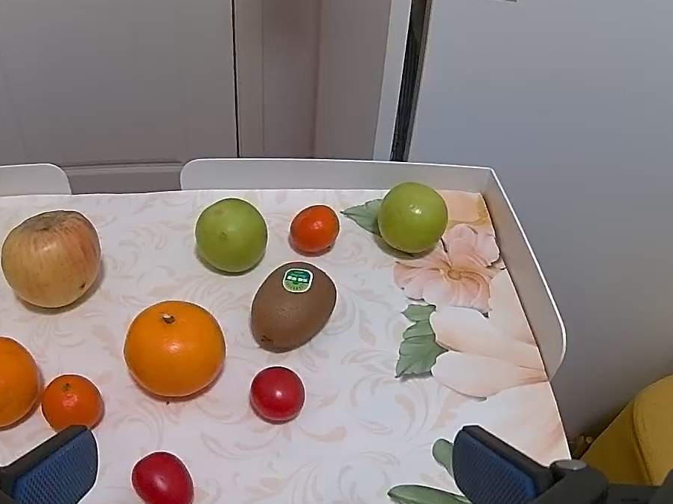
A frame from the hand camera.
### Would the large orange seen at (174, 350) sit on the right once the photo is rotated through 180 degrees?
Yes

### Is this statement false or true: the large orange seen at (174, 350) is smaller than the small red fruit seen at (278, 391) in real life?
False

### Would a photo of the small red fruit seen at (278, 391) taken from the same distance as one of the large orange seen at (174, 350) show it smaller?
Yes

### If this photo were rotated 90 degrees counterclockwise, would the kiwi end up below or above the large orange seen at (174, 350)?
Above

